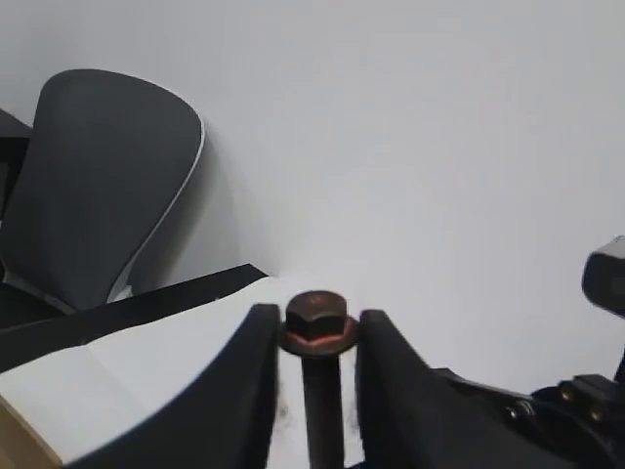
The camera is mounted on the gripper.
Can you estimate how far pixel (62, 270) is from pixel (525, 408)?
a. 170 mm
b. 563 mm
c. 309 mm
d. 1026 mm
d.
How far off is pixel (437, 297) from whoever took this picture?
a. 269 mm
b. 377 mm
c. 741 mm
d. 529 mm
c.
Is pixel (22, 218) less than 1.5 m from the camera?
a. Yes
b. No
a.
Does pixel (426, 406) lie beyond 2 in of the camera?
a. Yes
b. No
a.
